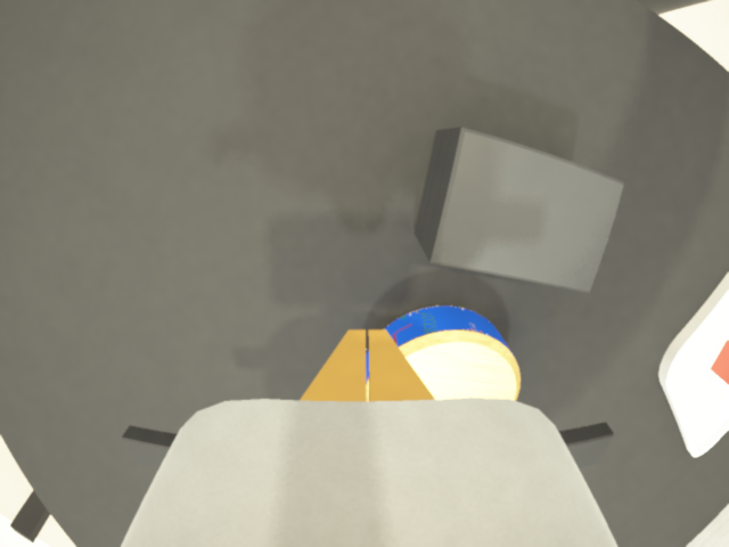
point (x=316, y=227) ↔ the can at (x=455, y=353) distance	9.1 cm
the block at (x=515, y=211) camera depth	12.7 cm
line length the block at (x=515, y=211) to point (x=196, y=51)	16.6 cm
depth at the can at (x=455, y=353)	16.3 cm
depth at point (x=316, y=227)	17.7 cm
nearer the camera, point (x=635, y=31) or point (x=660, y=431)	point (x=635, y=31)
